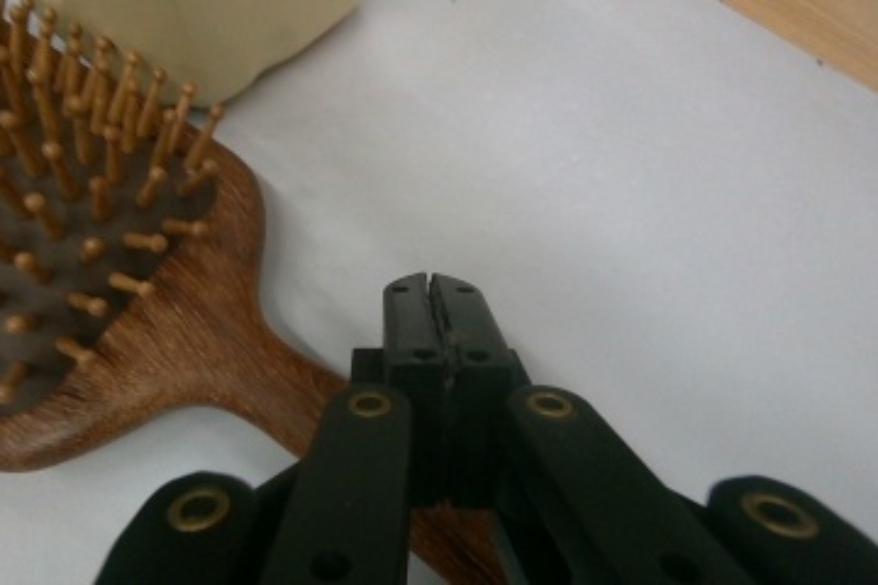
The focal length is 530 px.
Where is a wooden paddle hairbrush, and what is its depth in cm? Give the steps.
Position in the image: (62, 213)
Opposite edges: (101, 37), (101, 442)
Size in pixels = 442 - 37 = 405 px
Actual size ≈ 8.1 cm
Depth = focal length · actual size / size in pixels = 530 · 8.1 / 405 = 10.6 cm
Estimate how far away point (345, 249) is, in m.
0.133
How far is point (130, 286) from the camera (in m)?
0.100
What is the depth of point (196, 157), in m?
0.108
